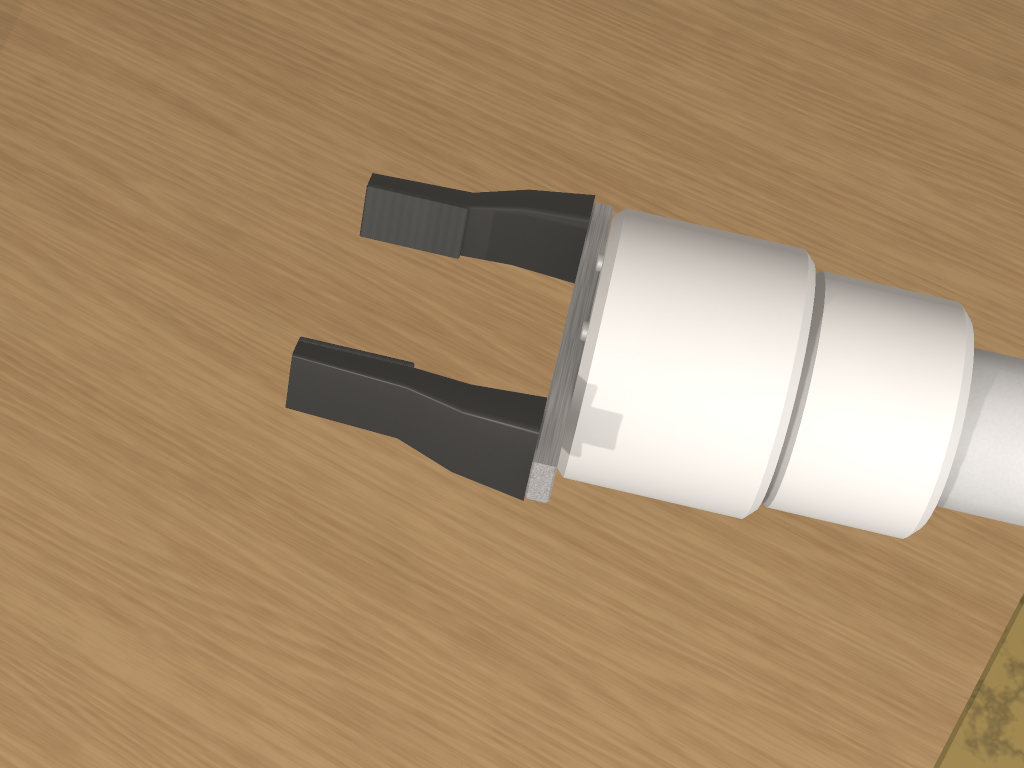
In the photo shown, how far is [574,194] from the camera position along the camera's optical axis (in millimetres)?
541

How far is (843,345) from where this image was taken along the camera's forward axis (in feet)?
1.545

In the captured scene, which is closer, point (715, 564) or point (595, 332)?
point (595, 332)

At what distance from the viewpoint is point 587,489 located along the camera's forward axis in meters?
1.810

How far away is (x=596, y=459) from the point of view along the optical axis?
0.480m

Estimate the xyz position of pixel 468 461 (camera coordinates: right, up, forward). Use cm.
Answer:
(-1.1, -1.9, 46.0)

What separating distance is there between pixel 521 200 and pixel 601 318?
80 mm

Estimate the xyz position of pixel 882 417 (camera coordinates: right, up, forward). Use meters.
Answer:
(0.091, -0.008, 0.468)

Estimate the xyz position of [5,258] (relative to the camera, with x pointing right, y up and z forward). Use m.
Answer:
(-0.523, 0.129, 1.958)

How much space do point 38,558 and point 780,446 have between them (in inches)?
54.44

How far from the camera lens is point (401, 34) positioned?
2.166m

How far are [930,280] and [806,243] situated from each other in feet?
0.439

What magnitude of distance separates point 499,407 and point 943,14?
1877 mm

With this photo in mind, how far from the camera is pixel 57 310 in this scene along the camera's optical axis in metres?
1.920

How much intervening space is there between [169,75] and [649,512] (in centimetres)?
76.4

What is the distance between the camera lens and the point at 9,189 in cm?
201.3

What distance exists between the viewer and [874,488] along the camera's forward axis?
47.6 cm

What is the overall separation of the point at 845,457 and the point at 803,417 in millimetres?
15

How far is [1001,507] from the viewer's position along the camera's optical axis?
19.17 inches

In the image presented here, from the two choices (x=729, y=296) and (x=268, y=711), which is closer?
(x=729, y=296)

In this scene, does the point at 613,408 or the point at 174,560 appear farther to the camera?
the point at 174,560
